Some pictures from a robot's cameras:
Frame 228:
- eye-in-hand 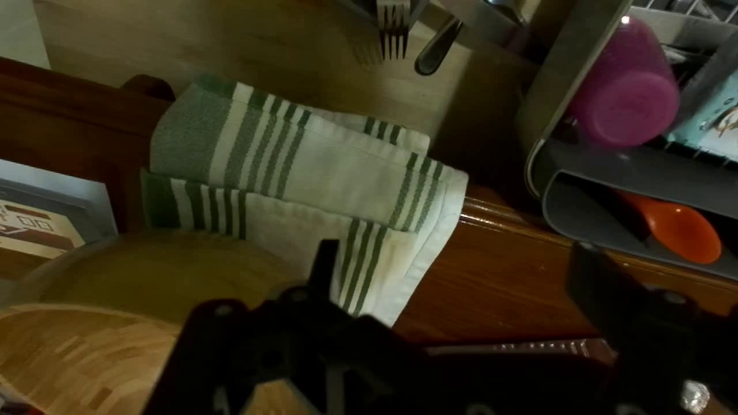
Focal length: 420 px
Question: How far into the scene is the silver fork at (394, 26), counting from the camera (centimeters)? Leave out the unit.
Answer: 34.9

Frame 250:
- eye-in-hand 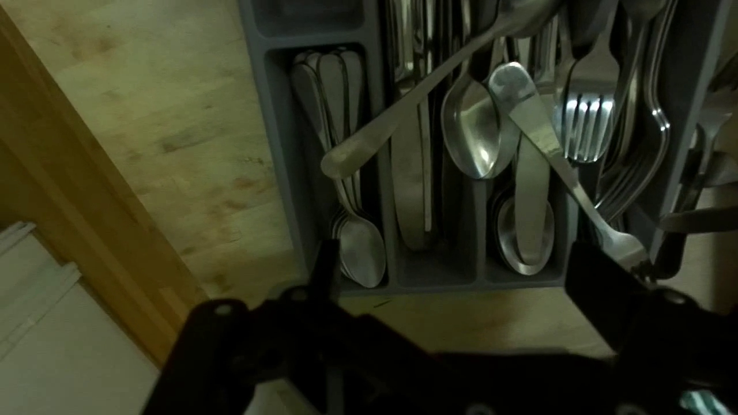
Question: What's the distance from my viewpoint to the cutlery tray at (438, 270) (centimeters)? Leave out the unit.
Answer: 32.7

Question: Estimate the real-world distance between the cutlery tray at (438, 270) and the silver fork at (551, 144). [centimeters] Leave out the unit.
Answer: 12.3

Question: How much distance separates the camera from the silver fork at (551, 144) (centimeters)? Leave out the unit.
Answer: 26.8

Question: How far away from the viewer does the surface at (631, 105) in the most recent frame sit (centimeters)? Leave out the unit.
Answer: 26.6

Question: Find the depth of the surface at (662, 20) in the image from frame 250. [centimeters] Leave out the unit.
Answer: 23.8

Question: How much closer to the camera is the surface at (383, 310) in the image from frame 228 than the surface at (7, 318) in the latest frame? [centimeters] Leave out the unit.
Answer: 87.0

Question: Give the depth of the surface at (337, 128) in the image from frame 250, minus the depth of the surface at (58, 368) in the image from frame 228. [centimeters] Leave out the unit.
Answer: -6.8

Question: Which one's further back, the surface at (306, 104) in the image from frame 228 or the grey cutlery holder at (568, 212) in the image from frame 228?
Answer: surface at (306, 104) in the image from frame 228

